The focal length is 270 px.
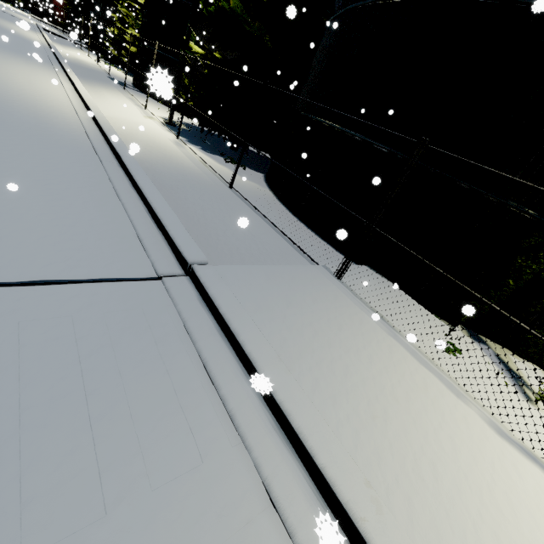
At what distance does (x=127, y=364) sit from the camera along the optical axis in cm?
269

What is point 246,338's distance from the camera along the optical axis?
324 cm

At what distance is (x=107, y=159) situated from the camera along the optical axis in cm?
677

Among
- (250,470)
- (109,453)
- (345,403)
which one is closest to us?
(109,453)

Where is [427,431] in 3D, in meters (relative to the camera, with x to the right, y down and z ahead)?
(1.84, 1.90, 3.23)

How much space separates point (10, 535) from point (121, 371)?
46.7 inches

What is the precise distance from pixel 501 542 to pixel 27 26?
11.7m

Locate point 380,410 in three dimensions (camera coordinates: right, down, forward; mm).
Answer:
(1272, 1632, 3193)

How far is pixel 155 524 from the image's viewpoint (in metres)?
1.84

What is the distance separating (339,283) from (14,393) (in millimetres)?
5063

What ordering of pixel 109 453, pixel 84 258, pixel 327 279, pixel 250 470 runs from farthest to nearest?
pixel 327 279 → pixel 84 258 → pixel 250 470 → pixel 109 453

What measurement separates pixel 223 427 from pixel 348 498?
1.19 metres

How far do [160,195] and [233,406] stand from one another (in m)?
4.61

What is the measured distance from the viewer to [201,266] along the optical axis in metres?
4.09

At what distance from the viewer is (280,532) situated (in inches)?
82.1

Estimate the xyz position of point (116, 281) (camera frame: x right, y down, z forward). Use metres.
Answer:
(-2.08, 0.13, 3.64)

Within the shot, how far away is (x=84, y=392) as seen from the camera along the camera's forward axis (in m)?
2.33

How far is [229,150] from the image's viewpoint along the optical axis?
589 inches

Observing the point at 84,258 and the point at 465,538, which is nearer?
the point at 465,538

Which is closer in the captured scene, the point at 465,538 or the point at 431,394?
the point at 465,538

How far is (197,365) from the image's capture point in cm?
301

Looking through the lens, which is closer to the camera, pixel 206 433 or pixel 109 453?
pixel 109 453

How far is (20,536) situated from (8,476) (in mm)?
368
